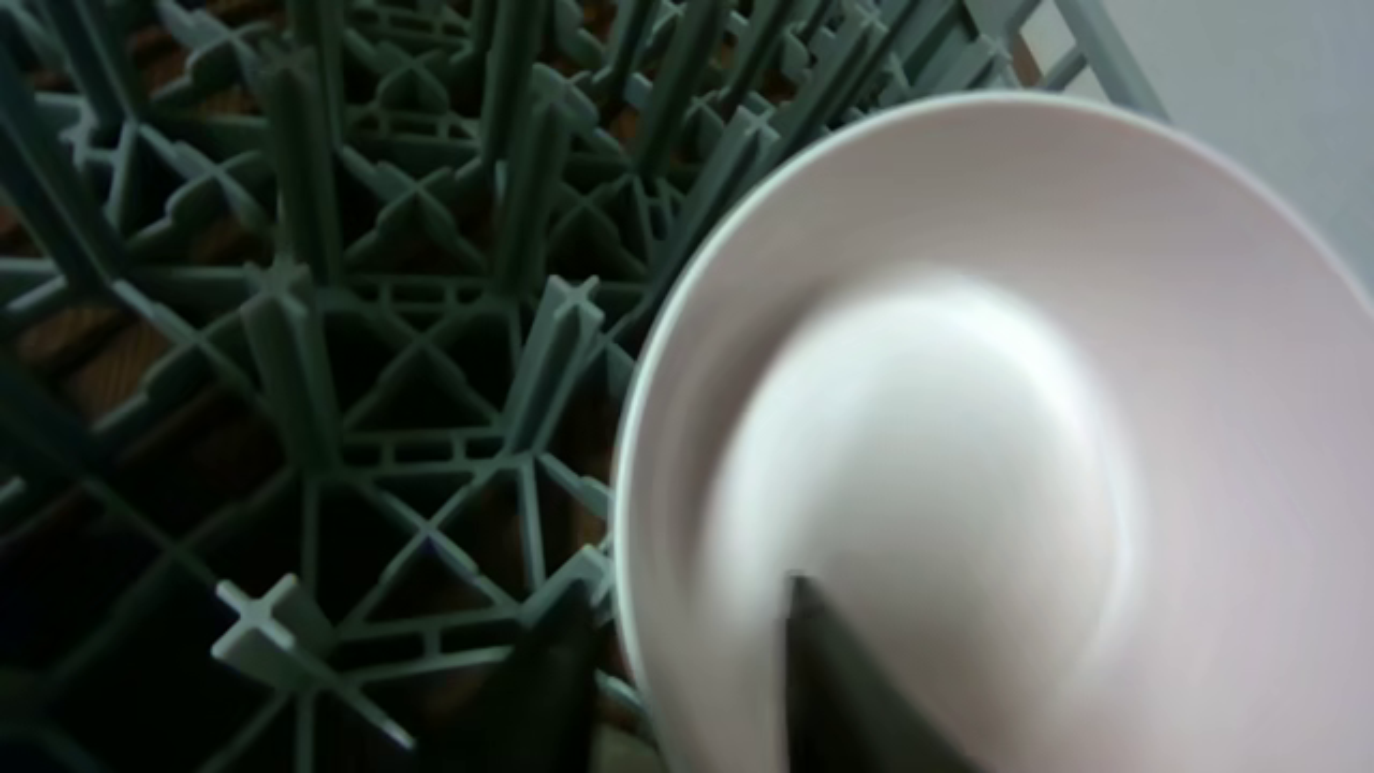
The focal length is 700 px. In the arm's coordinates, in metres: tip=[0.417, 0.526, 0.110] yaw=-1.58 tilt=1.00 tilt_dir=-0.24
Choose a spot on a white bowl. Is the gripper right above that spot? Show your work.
White bowl: pixel (1038, 653)
Where the gripper would land: (550, 708)
Offset right in the picture ≈ 0.065 m
Offset up in the picture ≈ 0.003 m
Picture right, in the arm's axes = (cos(yaw), sin(yaw)) = (cos(-1.58), sin(-1.58)) = (-0.009, -1.000)
Picture up, in the arm's axes = (-sin(yaw), cos(yaw)) = (1.000, -0.009)
Move = offset right × picture right + offset up × picture up = 0.065 × (-0.009, -1.000) + 0.003 × (1.000, -0.009) = (0.002, -0.065) m
Target = tip + move = (0.417, 0.526) + (0.002, -0.065) = (0.419, 0.461) m
Distance to move = √(0.002² + (-0.065)²) = 0.065 m
Lined up (within 0.02 m)? 0.065 ≥ 0.02, so no
